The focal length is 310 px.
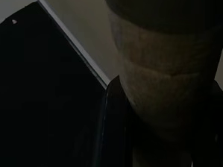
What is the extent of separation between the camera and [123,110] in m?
0.075

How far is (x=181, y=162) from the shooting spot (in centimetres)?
9.5

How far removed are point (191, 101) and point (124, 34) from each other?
23 millimetres

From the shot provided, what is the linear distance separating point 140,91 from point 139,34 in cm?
1.6

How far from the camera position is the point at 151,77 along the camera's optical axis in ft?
0.207

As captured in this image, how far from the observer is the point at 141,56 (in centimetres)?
6.0

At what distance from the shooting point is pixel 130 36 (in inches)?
2.32

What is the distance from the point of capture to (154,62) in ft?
0.197

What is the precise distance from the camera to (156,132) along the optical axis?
3.10 inches

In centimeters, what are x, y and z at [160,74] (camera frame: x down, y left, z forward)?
(-0.2, -1.0, 6.2)

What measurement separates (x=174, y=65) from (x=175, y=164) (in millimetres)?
45

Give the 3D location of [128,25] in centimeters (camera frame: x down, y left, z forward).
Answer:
(-1.1, -0.3, 5.8)

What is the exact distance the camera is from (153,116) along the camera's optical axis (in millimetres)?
73

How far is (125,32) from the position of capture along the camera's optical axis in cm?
5.9

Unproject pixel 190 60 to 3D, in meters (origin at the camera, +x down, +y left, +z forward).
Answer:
(-0.005, -0.016, 0.059)
